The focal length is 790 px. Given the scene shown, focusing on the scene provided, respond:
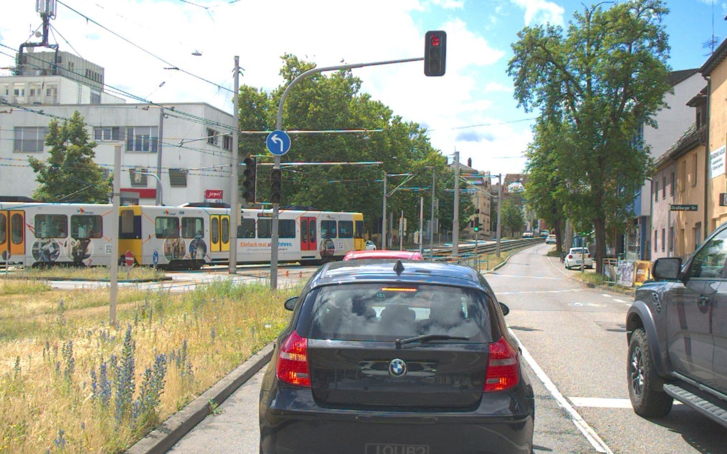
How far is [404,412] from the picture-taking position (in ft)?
14.1

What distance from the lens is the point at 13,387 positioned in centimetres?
722

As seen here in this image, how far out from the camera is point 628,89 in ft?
122

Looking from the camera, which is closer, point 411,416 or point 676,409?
point 411,416

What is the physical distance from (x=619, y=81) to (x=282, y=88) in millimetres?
48186

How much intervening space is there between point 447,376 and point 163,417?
291 centimetres

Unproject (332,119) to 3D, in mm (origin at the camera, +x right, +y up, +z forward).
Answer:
(-2975, 9639, 74512)

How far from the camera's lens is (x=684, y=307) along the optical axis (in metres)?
6.61

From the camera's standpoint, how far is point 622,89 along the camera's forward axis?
122ft

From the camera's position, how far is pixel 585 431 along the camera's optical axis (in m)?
6.80

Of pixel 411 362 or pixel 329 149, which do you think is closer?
pixel 411 362

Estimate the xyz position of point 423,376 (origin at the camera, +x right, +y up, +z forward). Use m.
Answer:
(0.33, -0.79, 4.33)

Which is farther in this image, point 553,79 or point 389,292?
point 553,79

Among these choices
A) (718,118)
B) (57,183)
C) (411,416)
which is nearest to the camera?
(411,416)

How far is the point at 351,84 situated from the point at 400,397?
7540cm

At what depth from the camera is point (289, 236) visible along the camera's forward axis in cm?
5070

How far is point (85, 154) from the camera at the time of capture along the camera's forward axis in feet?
206

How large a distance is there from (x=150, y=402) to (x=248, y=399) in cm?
188

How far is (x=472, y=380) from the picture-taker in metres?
4.32

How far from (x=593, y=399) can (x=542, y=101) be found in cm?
3356

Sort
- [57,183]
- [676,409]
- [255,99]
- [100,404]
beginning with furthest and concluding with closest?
[255,99]
[57,183]
[676,409]
[100,404]

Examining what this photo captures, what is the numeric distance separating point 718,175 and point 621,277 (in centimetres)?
516

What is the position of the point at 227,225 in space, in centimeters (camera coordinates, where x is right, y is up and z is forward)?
(-792, 9, 4600)
